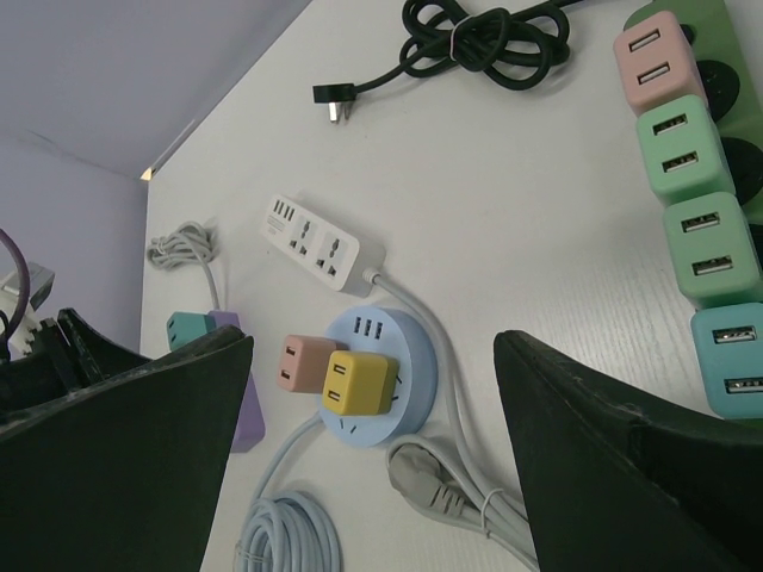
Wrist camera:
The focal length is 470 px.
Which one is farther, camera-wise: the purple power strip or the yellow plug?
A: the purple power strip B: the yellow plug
A: the purple power strip
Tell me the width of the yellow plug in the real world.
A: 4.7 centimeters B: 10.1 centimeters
A: 4.7 centimeters
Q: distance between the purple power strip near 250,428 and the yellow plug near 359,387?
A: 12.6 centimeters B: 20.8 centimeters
B: 20.8 centimeters
